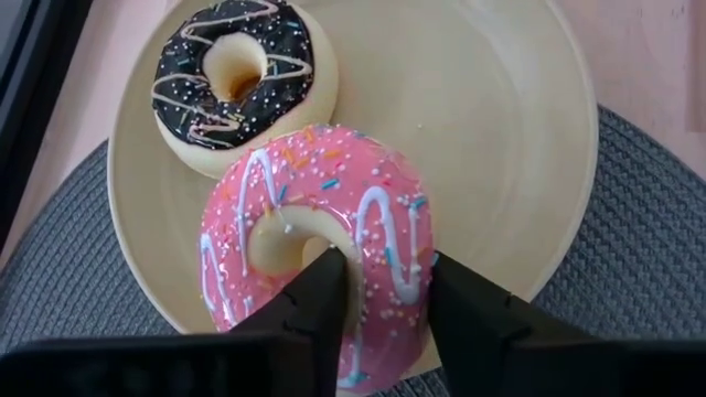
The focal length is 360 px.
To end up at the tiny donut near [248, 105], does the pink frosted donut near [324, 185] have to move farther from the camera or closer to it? farther
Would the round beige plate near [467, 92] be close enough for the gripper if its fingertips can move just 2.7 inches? No.
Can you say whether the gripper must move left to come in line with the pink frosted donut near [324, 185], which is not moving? Yes.
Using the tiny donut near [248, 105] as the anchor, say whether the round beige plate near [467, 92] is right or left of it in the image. right
